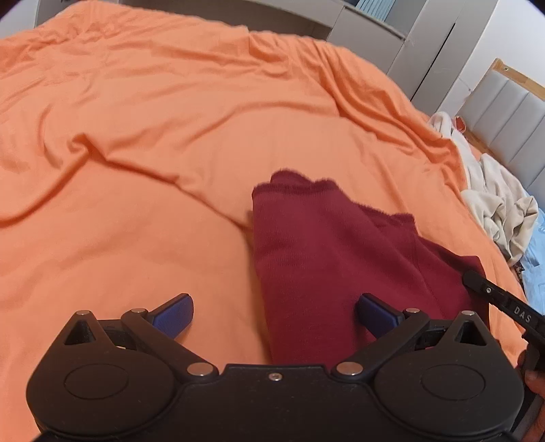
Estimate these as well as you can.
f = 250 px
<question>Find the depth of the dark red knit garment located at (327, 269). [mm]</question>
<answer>About 172 millimeters.</answer>
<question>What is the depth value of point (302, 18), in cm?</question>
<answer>About 110.8 centimeters.</answer>
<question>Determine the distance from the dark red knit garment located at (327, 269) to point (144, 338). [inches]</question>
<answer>About 5.0 inches.</answer>
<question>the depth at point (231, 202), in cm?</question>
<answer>About 23.9 centimeters.</answer>
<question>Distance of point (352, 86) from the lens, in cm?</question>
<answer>About 58.0 centimeters.</answer>
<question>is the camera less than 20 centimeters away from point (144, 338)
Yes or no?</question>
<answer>Yes.</answer>
